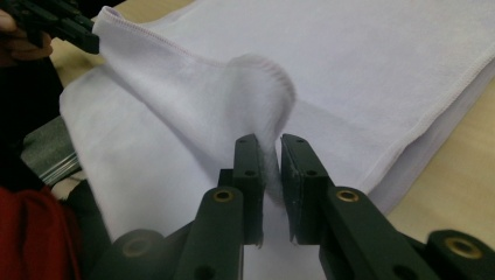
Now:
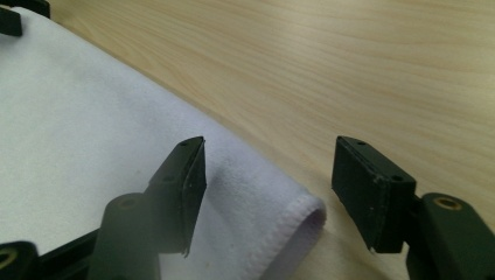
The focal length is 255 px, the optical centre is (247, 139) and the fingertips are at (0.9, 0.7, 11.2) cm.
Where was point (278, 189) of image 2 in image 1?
[469, 62]
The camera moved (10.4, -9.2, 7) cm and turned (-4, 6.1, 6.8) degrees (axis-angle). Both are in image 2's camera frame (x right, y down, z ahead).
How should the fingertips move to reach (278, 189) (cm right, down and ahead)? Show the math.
In image 1: (469, 62)
Lens distortion: small
Corrected for the turn = (469, 62) rotated by (4, -6.1, -6.8) degrees = (419, 26)
Disparity in y = 26 - 189 = -163 px
Pixels from centre = 26 - 139 = -113 px
Depth = (focal length * move down - pixels from centre * move ahead) / disparity = (255 * (-9.2) - (-113) * 7) / (-163) = (-2346 - (-791)) / (-163) = -1555 / (-163) = 9.5 cm
Right of the camera = (x - centre x) * depth / focal length = (278 - 247) * 9.5 / 255 = 1.2 cm
Down from the camera = (y - centre y) * depth / focal length = (189 - 139) * 9.5 / 255 = 1.9 cm
From the fingertips = (right, down, depth) - fingertips = (1.2, 1.9, 9.5) - (0.9, 0.7, 11.2) = (0.3, 1.2, -1.7) cm
Would closing now pinch that exact spot? yes
